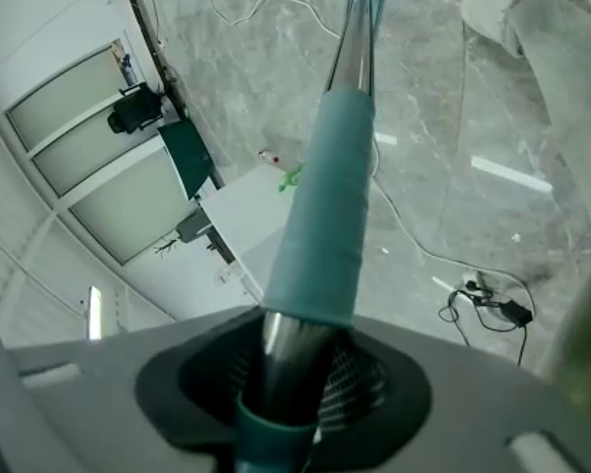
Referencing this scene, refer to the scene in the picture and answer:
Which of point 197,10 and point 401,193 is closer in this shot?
point 401,193

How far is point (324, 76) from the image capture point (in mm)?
641

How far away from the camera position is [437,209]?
2.137 feet

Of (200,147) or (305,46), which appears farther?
(200,147)

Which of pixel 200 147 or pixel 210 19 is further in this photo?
pixel 200 147

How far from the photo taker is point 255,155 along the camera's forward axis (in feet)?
5.333

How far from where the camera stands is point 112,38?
1.675 m

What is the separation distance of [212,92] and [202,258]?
3.610 metres

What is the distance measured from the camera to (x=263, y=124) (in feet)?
3.945

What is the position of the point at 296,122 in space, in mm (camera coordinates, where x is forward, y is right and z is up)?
(946, 10, 541)

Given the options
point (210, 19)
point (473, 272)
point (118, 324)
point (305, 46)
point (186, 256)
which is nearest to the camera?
point (305, 46)

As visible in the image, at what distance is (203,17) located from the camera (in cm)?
88.0

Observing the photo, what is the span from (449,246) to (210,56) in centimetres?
178.8

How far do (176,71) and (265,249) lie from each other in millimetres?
2583

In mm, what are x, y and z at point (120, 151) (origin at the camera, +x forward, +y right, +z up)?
(2735, -2854, 1279)

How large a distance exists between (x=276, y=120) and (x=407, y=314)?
137.1 cm

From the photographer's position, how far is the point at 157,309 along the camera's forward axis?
4.266m

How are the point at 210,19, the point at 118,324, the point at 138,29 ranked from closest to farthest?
the point at 210,19, the point at 138,29, the point at 118,324

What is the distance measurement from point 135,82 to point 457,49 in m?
3.844

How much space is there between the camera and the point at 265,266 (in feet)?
3.709

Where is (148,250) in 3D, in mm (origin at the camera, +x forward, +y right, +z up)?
(3722, -2802, -354)

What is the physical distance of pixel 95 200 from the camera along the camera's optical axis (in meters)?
2.816

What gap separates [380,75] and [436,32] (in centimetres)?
20.3
